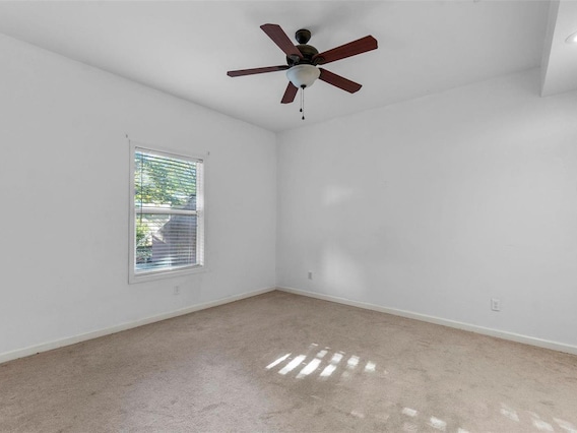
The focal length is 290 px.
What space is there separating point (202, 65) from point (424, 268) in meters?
3.40

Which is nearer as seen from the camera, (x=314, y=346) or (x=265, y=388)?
(x=265, y=388)

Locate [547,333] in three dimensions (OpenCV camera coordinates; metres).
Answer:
(2.54, 1.15, 2.77)

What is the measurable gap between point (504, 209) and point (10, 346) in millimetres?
4861

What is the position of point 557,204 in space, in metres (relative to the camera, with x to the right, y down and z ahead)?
(2.61, -0.11, 2.74)

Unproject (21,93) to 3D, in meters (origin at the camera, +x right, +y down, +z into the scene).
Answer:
(-2.38, -1.11, 2.72)

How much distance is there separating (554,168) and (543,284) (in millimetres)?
1141

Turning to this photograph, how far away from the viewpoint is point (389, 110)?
389cm

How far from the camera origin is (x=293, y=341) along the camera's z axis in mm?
3004

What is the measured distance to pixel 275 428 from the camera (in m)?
1.72

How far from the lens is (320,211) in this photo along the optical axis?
183 inches

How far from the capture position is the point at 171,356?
2.70 metres

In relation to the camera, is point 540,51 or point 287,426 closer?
point 287,426

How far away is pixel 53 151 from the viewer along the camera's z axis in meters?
2.88

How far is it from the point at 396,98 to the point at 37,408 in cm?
441

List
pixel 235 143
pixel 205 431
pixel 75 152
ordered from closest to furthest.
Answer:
1. pixel 205 431
2. pixel 75 152
3. pixel 235 143

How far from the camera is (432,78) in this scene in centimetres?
313

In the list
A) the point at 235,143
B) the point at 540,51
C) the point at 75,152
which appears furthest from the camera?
the point at 235,143

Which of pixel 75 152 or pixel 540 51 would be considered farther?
pixel 75 152

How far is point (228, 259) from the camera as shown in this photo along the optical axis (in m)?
4.46

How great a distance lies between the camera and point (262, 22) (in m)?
2.32

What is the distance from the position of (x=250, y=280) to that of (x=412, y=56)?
3.74 meters

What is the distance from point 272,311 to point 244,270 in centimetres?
96
